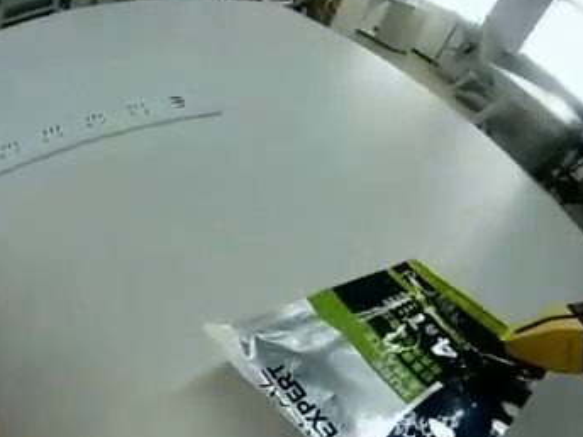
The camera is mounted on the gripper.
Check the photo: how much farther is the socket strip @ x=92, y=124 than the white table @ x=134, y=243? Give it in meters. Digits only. 0.076
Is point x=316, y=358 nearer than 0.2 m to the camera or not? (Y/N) Y
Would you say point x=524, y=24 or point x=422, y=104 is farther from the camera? point x=524, y=24
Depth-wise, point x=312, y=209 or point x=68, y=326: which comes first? point x=68, y=326
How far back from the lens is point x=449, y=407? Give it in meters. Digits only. 0.131
